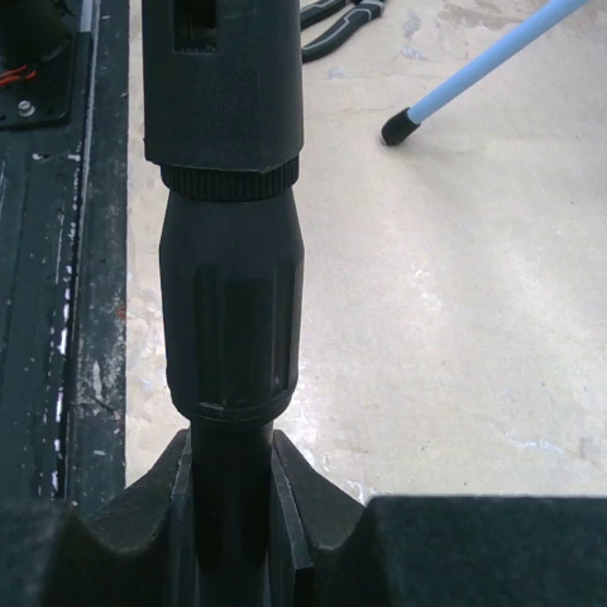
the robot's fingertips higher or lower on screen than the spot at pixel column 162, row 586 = higher
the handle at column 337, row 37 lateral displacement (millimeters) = right: 92
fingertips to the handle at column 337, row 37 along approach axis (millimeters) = 432
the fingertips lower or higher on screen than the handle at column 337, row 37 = lower
